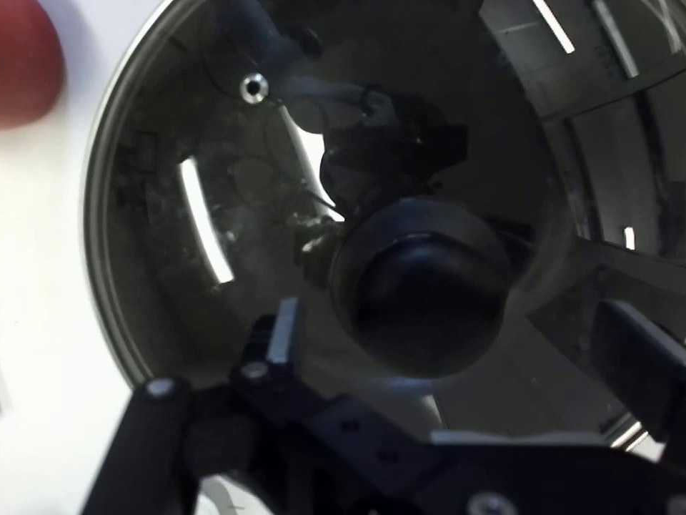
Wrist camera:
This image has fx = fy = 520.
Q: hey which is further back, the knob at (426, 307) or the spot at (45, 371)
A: the spot at (45, 371)
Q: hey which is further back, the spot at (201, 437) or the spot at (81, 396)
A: the spot at (81, 396)
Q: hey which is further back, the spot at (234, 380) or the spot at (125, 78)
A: the spot at (125, 78)
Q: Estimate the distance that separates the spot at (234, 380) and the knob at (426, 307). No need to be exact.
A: roughly 6 cm
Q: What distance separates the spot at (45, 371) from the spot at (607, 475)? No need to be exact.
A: roughly 35 cm
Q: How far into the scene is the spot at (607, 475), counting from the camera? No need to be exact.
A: roughly 9 cm
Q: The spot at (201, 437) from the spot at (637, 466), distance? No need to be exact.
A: roughly 8 cm
